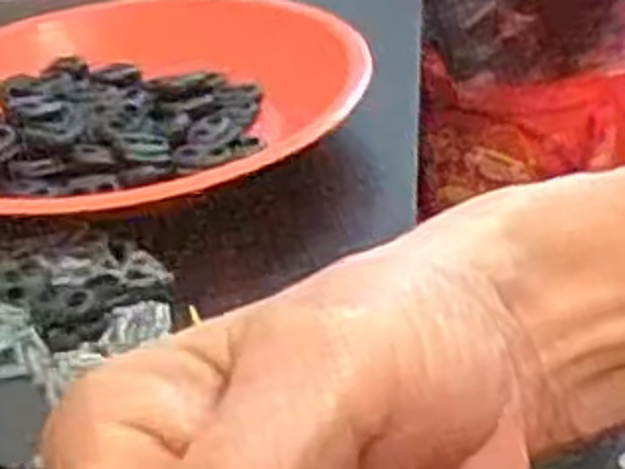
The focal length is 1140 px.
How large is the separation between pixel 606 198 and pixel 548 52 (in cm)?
118.1

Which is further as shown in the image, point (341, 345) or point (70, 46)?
point (70, 46)

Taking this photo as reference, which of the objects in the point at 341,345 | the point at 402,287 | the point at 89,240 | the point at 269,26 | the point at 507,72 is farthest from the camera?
the point at 507,72

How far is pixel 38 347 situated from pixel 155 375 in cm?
15.6

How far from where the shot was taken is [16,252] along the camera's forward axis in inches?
14.58

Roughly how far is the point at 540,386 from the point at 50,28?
0.34 meters

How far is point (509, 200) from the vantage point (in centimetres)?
24.2

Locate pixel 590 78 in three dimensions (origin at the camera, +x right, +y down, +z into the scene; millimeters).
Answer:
(330, -187, 1401)

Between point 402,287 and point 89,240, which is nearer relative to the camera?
point 402,287

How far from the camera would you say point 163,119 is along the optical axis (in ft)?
1.41

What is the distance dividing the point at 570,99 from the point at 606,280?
3.987 ft

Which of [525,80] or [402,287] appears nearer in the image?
[402,287]

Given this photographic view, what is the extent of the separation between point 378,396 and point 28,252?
8.84 inches

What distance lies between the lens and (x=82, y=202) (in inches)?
14.16

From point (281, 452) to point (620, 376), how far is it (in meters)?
0.11

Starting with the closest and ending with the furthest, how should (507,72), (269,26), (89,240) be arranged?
(89,240) < (269,26) < (507,72)

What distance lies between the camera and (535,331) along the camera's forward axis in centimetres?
23.1

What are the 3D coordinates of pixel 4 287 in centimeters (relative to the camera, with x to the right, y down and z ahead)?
(-9.7, 1.7, 35.4)

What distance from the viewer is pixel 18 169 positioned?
0.41 metres

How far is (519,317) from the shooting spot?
0.23 metres

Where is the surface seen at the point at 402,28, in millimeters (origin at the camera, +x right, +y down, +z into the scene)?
(47, -109, 610)

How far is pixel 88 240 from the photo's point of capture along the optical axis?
37.7 centimetres

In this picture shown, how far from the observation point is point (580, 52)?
54.97 inches
